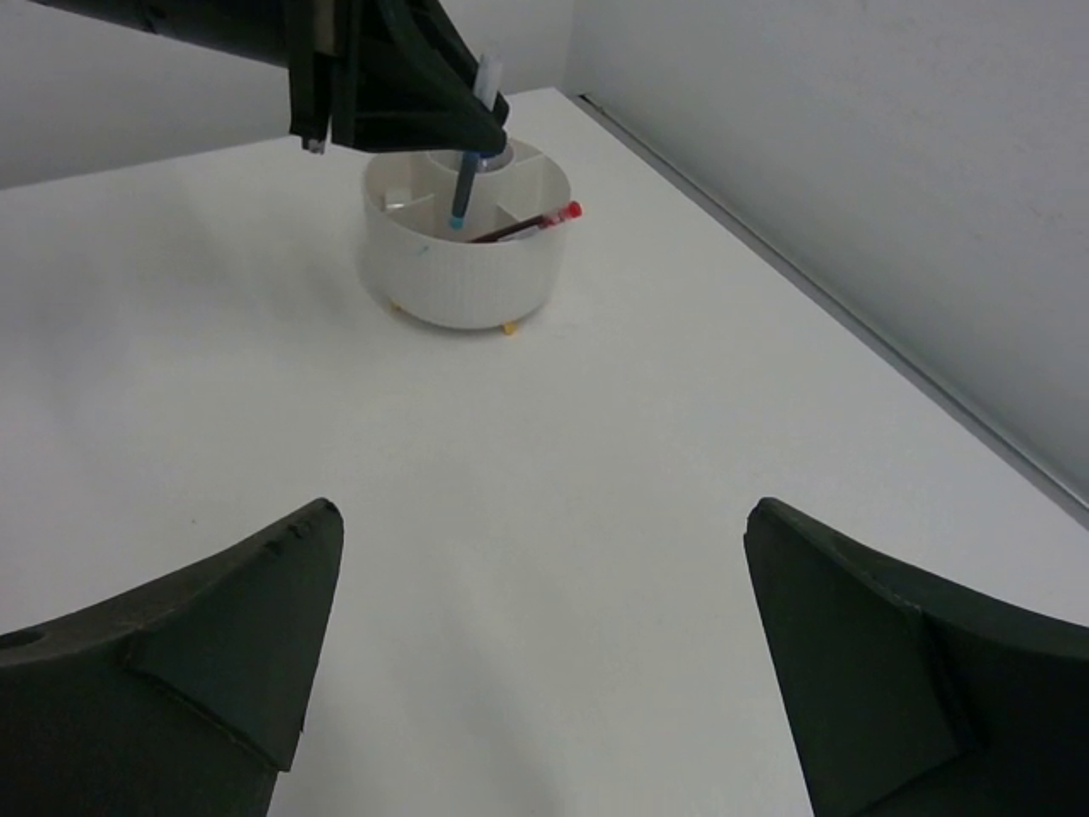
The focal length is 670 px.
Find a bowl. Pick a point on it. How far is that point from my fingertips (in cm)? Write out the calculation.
Where the fingertips would meet: at (543, 518), depth ≈ 14.9 cm
Bowl: at (446, 290), depth ≈ 45.7 cm
Ahead = object depth - fingertip depth = 45.7 - 14.9 = 30.8 cm
Right of the fingertips ≈ -7.1 cm
Down from the fingertips ≈ -10.7 cm
Total distance = sqrt(ahead^2 + right^2 + down^2) = sqrt(30.8^2 + (-7.1)^2 + (-10.7)^2) = 33.4 cm
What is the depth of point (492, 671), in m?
0.352
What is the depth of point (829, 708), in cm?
10.6
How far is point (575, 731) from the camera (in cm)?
33.8
